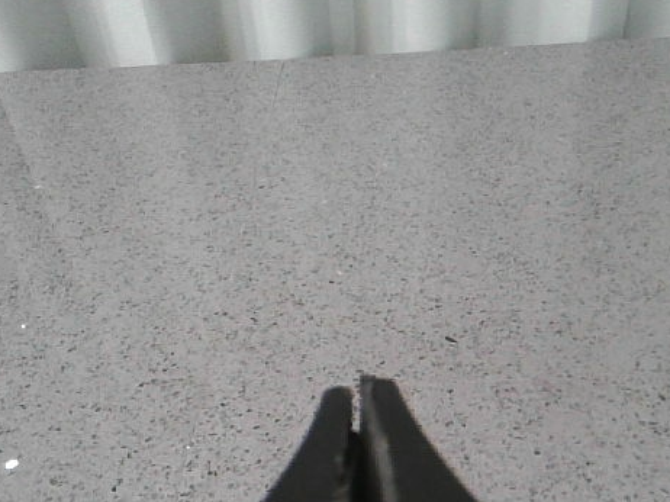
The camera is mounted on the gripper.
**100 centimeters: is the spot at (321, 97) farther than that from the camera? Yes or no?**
no

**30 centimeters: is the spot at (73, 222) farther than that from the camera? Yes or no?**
yes

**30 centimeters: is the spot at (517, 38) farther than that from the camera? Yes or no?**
yes

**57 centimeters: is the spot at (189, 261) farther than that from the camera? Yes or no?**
no

